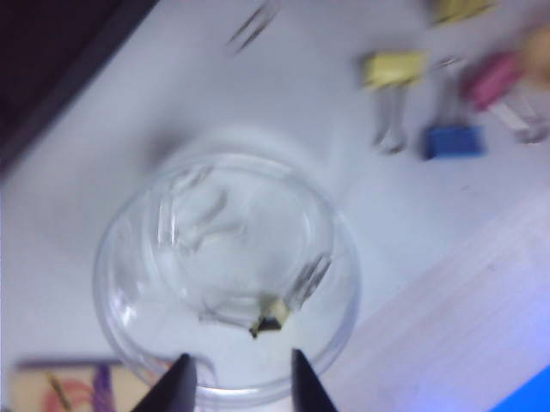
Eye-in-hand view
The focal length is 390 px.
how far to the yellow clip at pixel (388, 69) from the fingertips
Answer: 0.149 metres.
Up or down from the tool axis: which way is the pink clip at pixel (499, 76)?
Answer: Up.
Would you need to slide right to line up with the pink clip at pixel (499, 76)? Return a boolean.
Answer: True
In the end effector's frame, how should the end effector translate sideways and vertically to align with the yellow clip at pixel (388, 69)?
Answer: Right by 0.058 metres; up by 0.047 metres.
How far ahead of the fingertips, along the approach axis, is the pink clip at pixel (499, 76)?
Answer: 0.129 metres.
